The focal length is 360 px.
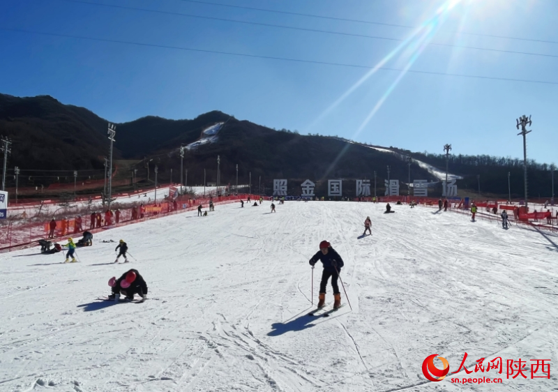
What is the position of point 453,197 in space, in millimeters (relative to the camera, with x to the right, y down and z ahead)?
(35124, 351, 73062)

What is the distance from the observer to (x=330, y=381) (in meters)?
4.12

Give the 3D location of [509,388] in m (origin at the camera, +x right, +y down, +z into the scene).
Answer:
(2.46, 2.05, 3.88)

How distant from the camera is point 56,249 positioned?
16094 mm

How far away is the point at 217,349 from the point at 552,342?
4.63 metres

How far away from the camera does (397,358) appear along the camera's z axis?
184 inches

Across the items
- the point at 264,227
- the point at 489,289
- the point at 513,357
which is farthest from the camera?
the point at 264,227

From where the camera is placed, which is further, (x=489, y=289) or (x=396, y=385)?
(x=489, y=289)

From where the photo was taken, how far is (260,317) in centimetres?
653

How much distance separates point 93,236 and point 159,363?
18783 millimetres

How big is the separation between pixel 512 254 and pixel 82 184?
71.9 m

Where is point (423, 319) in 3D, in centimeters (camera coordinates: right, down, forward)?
(248, 212, 627)

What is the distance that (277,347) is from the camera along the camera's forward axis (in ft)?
16.7

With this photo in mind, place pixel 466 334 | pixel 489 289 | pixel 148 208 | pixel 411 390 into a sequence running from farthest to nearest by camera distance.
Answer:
pixel 148 208 → pixel 489 289 → pixel 466 334 → pixel 411 390

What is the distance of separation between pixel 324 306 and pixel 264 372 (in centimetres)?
307

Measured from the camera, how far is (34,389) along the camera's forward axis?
12.7ft

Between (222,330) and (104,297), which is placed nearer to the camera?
(222,330)

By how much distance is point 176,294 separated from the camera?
27.7ft

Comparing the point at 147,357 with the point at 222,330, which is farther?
the point at 222,330

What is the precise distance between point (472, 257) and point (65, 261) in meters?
15.7

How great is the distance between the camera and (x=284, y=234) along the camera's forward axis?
72.2 ft

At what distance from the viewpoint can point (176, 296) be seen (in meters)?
8.13

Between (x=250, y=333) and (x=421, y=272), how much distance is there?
7233 millimetres
